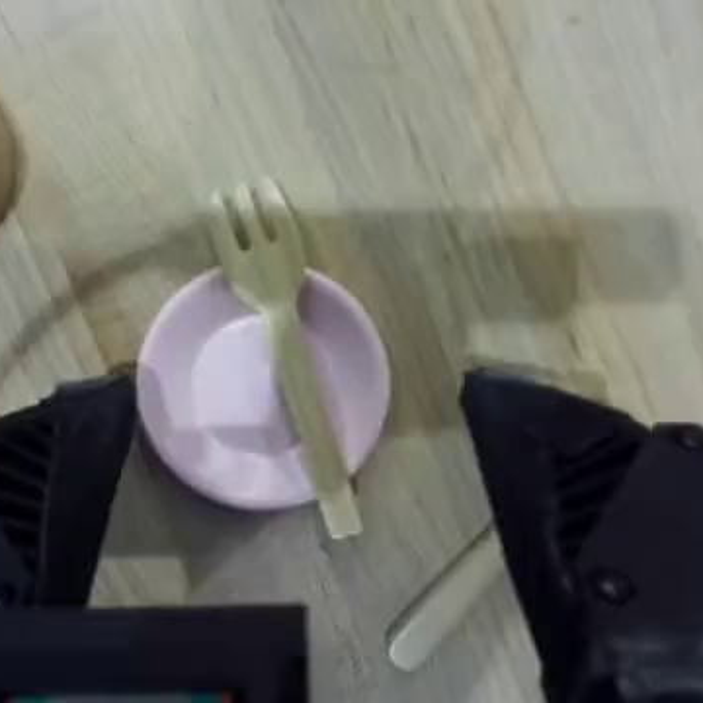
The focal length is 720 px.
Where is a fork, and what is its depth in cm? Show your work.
Pixel: (256, 237)
Opposite edges: (239, 186), (355, 534)
Size in the image = √((355 - 239)² + (534 - 186)²) = 367 px
Actual size ≈ 11.2 cm
Distance from the camera = focal length × actual size / size in the image = 720 × 11.2 / 367 = 22.0 cm
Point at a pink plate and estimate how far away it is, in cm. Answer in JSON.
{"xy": [209, 401], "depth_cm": 23.0}
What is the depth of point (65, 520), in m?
0.166
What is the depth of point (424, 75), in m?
0.225
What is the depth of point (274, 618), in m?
0.112
